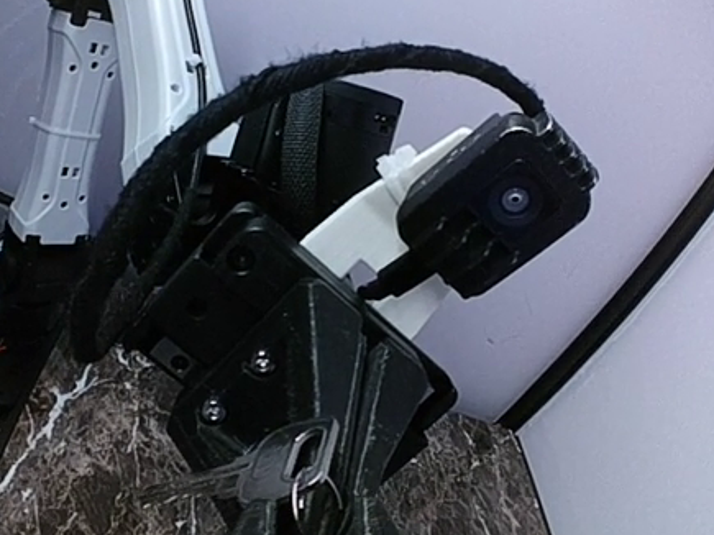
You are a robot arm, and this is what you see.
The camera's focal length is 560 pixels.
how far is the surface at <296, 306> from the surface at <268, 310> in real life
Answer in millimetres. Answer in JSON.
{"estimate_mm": 14}
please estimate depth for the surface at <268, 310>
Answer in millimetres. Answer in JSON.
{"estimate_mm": 158}
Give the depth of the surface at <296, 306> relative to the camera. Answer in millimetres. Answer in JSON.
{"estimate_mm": 148}
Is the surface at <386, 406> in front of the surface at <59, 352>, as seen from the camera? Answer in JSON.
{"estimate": true}
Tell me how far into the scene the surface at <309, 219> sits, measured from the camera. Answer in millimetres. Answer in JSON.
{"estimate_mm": 231}
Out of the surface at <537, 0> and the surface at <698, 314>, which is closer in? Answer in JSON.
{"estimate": "surface at <537, 0>"}
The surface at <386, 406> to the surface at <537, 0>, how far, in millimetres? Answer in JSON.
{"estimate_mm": 606}
